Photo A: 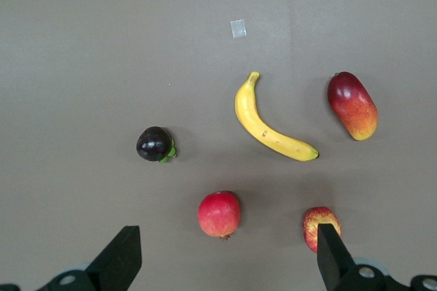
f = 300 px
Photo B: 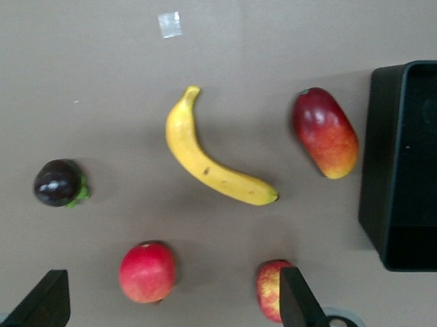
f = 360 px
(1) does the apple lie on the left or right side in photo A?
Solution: right
